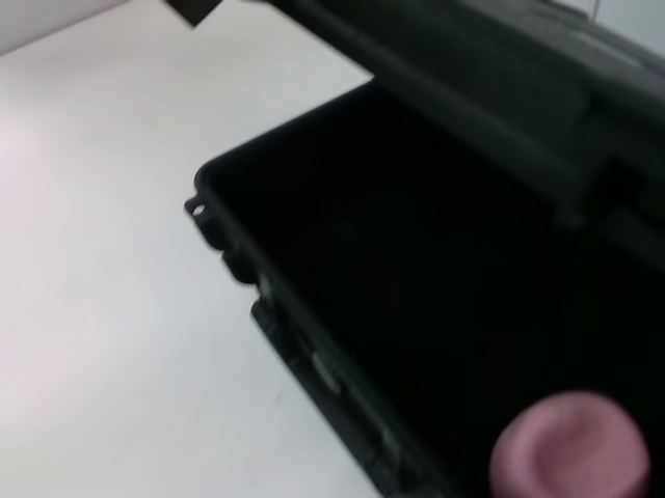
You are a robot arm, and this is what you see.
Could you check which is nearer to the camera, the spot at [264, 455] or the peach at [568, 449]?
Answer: The peach at [568, 449].
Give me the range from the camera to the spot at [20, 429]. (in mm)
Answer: 379 millimeters.
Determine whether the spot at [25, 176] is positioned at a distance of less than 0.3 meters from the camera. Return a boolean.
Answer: False
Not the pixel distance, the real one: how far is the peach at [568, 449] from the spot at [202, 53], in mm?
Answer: 425 millimeters.
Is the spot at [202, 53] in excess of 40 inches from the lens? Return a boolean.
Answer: False
